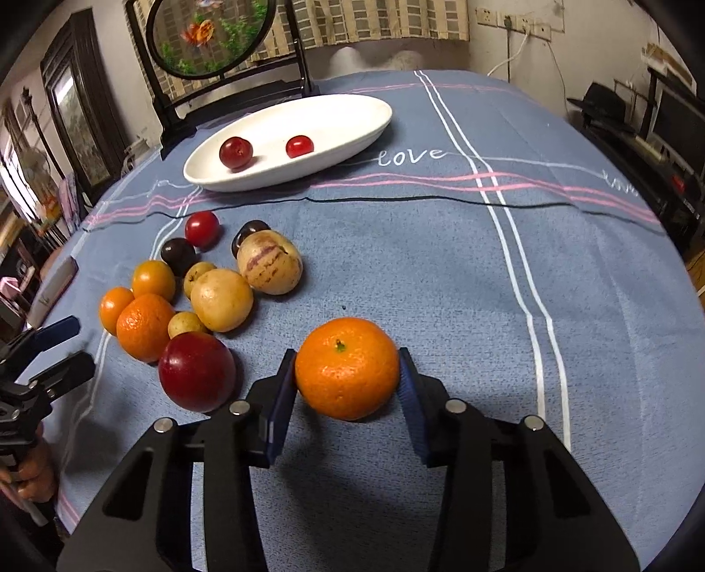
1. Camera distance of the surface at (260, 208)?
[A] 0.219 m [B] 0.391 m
[A]
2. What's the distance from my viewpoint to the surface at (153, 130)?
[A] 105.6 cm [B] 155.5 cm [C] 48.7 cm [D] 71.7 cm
[A]
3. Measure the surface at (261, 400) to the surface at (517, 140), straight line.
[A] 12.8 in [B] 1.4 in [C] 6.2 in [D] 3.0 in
[A]
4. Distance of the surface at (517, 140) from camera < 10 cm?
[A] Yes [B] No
[B]
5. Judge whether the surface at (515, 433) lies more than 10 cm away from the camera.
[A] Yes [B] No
[B]
